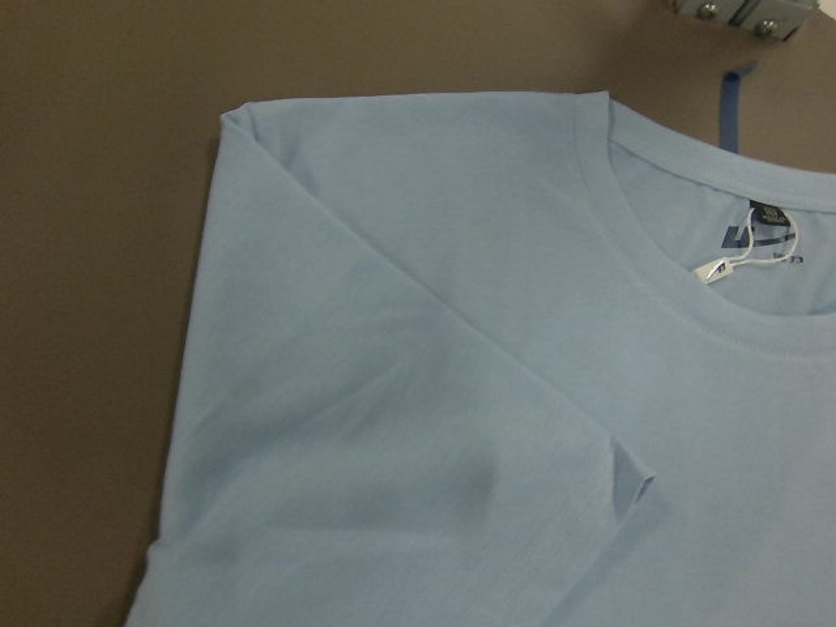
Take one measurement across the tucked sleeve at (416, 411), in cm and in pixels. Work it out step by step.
True size ≈ 16.9 cm
Endpoints: (183, 367), (630, 452)
Apparent size = √((630 − 183)² + (452 − 367)²) = 455 px
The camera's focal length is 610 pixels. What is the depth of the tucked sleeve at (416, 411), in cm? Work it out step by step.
Depth = focal length × true size ÷ apparent size = 610 × 16.9 ÷ 455 = 22.7 cm
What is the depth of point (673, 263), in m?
0.267
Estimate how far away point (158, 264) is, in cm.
23.1
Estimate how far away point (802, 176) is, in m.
0.294
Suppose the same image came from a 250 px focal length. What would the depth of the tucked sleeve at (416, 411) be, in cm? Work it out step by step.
Depth = focal length × true size ÷ apparent size = 250 × 16.9 ÷ 455 = 9.3 cm
